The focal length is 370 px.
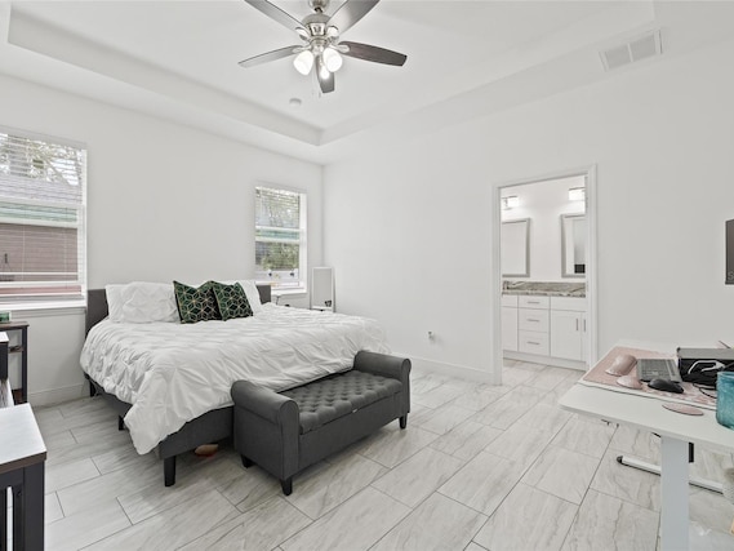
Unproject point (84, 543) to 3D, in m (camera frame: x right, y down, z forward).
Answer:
(-1.28, 1.21, 1.63)

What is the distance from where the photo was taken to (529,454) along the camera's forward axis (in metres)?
2.47

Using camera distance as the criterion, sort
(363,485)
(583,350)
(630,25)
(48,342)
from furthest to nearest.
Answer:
(583,350) > (48,342) > (630,25) > (363,485)

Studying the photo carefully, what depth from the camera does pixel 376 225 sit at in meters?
5.03

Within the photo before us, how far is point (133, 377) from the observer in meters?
2.20

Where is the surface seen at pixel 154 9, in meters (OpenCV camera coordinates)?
(-1.51, -1.88, 2.56)

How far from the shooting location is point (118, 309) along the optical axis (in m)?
3.33

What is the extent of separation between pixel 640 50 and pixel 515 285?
10.4 ft

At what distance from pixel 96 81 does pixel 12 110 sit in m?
0.75

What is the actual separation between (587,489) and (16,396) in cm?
402

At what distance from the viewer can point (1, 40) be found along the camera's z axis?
260 cm

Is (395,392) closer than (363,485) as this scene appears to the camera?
No

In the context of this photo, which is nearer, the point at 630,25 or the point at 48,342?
the point at 630,25

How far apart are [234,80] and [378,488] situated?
12.1ft

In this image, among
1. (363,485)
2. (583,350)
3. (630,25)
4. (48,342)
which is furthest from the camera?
(583,350)

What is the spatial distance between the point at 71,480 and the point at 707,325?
4.42 meters

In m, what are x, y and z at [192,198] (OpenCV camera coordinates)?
(-2.02, -0.90, 4.22)

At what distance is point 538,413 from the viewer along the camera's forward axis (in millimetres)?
3153

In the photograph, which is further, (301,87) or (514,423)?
(301,87)

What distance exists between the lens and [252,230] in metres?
4.82

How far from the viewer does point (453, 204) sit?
4220mm

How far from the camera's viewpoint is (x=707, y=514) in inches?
73.0

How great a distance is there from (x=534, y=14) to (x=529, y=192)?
300 centimetres
